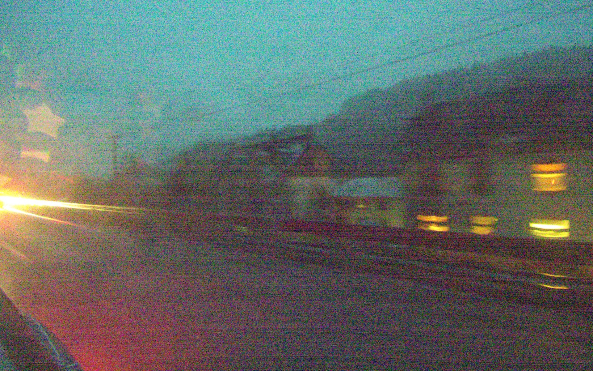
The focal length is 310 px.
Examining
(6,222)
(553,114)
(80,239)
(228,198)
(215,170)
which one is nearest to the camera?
(80,239)

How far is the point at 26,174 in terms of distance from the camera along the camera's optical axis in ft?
179

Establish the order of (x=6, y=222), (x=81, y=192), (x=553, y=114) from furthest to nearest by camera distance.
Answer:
(x=81, y=192), (x=553, y=114), (x=6, y=222)

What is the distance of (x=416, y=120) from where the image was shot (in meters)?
25.4

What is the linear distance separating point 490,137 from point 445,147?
104 inches

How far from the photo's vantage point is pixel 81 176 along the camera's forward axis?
72.5m

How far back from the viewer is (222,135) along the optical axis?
35.8 meters

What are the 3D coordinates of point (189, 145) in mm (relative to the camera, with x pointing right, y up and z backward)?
(-10994, 4047, -33005)

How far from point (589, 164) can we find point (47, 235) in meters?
25.5

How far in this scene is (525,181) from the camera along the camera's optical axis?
1848cm

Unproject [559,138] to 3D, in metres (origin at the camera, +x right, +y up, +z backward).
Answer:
(14.90, 2.45, -17.16)

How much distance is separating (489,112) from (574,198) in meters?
6.46

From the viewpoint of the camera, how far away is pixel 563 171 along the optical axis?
17298 mm

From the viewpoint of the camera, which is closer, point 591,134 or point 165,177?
point 591,134

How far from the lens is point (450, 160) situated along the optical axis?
69.6 ft

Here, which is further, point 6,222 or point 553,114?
point 553,114

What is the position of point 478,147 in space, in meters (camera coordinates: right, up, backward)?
(11.93, 2.28, -19.66)

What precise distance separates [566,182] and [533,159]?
564 cm

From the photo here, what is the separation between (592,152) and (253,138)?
22.2 m

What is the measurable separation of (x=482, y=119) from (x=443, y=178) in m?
4.89

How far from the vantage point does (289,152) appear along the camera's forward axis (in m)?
34.8

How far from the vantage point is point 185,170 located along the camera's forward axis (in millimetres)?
33436
